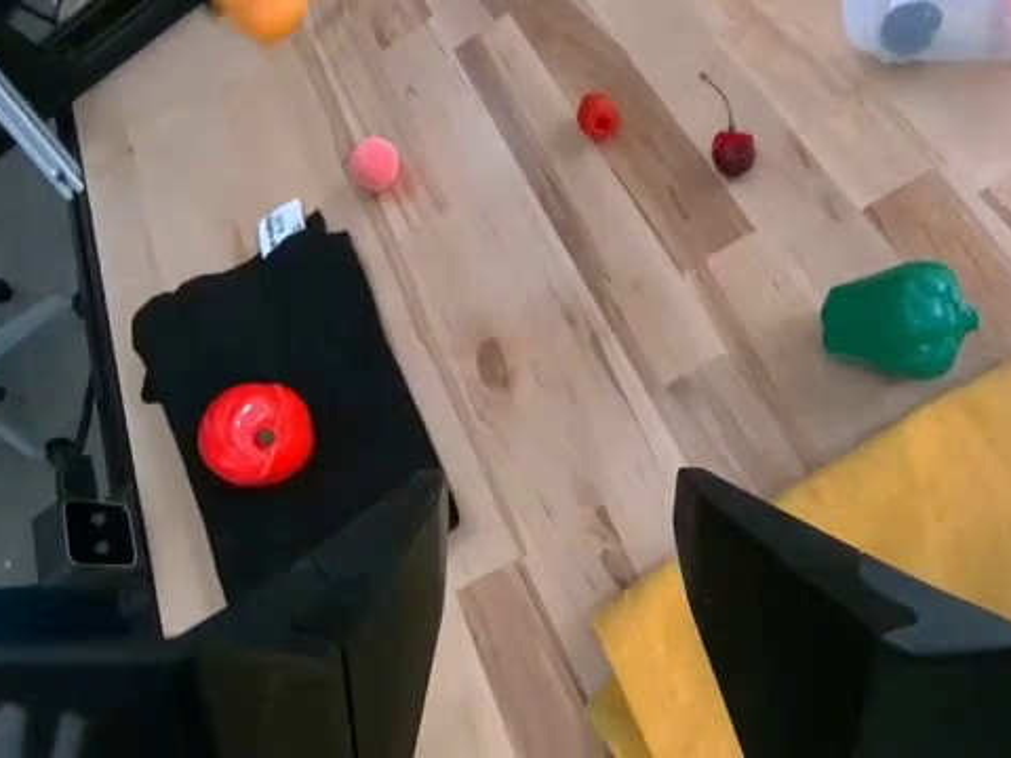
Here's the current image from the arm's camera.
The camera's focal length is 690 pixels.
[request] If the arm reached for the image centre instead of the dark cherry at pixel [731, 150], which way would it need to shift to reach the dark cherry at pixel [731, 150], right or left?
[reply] right
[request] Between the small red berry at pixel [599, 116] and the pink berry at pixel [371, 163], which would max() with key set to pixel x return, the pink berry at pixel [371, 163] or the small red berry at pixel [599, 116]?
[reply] the small red berry
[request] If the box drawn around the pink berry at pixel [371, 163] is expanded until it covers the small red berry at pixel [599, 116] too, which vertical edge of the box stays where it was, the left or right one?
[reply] left
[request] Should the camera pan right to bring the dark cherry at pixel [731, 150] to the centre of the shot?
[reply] yes
